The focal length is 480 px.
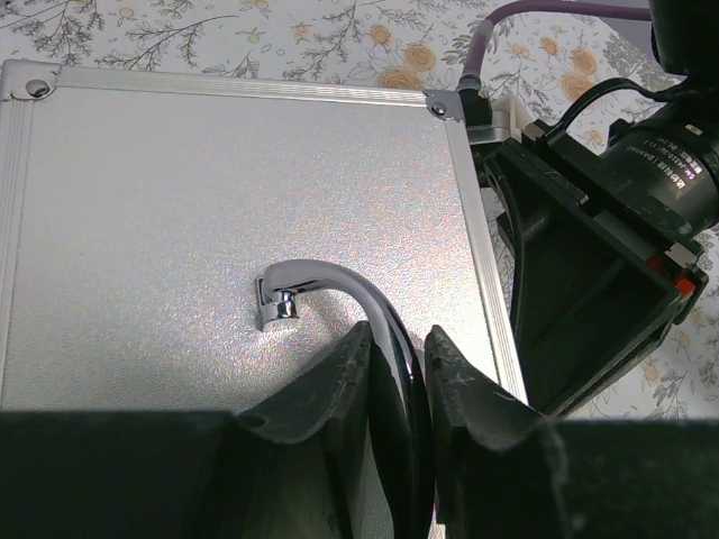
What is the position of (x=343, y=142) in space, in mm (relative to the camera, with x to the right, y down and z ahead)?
(-6, -48, 185)

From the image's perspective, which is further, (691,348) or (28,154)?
(691,348)

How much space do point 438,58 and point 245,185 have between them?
31.5 cm

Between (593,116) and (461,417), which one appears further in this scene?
(593,116)

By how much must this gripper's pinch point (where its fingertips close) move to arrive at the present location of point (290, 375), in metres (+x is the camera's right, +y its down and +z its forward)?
(-0.034, 0.013, 0.005)

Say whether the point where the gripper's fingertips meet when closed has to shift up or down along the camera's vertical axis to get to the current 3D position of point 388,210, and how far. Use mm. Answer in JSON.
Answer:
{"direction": "up", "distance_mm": 42}

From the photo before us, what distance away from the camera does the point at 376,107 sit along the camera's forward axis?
19.3 centimetres

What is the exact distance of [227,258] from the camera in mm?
162

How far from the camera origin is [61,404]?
0.451ft

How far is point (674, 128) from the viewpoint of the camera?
0.198m

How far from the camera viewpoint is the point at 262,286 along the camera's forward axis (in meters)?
0.158

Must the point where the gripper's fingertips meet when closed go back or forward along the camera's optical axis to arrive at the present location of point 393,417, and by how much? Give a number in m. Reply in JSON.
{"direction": "back", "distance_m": 0.028}

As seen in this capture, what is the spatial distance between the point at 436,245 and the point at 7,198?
13.7cm

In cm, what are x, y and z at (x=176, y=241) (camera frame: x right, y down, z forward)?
(-5.8, -0.9, 16.1)

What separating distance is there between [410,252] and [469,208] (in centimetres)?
3.1

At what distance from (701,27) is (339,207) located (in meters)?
0.159

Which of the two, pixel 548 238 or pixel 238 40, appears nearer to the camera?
pixel 548 238

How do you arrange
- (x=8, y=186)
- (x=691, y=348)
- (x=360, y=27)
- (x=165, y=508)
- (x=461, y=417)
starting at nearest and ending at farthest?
(x=165, y=508) < (x=461, y=417) < (x=8, y=186) < (x=691, y=348) < (x=360, y=27)

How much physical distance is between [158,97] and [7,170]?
52 millimetres

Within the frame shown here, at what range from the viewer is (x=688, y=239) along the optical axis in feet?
0.556

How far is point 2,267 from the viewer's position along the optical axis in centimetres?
14.9

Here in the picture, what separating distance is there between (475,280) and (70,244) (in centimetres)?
13.2

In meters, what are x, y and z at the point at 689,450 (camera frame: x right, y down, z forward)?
(0.022, 0.012, 0.030)

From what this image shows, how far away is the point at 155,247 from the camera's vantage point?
0.522ft

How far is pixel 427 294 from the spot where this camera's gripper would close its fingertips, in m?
0.027

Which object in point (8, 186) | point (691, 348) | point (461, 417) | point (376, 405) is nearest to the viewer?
point (461, 417)

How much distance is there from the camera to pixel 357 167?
182 millimetres
